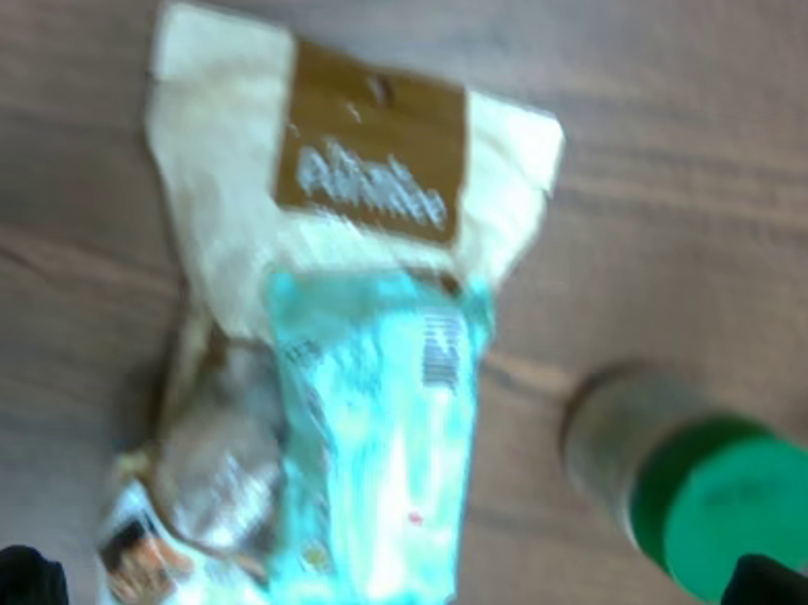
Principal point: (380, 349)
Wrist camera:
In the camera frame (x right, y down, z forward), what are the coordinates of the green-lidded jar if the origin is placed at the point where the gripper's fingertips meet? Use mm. [116, 15, 134]
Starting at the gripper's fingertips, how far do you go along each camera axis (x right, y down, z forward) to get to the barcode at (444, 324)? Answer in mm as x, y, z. [23, -42, 131]
